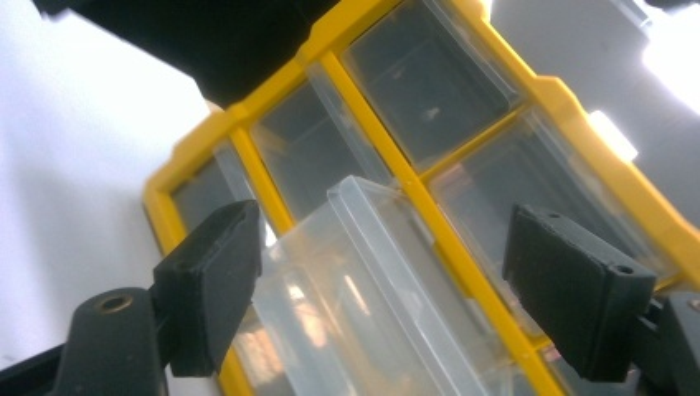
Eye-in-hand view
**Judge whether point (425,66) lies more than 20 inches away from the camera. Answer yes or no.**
no

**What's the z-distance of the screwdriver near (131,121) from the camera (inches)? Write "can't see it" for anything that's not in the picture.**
can't see it

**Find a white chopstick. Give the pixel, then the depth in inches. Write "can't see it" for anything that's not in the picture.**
can't see it

